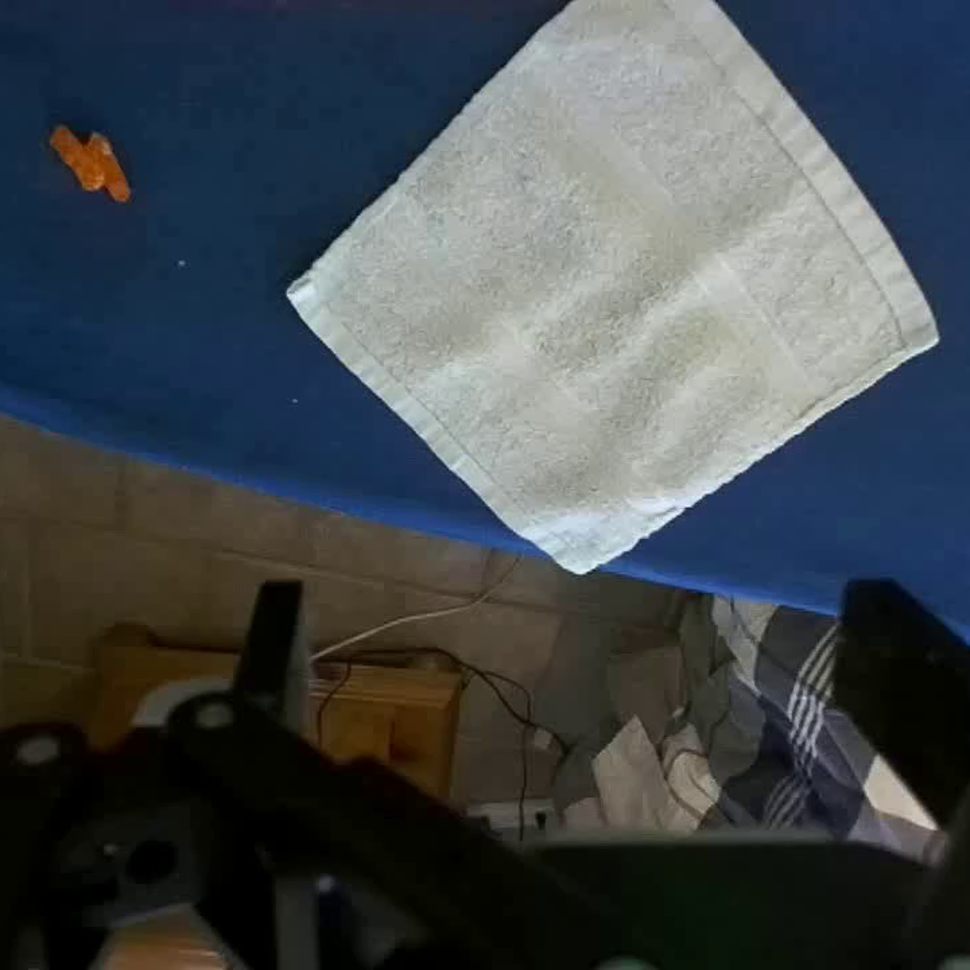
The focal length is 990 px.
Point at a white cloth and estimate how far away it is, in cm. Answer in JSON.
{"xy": [615, 294], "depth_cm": 47.8}
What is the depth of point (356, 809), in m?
0.09
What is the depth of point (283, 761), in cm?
10.5
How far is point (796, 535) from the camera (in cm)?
53.7
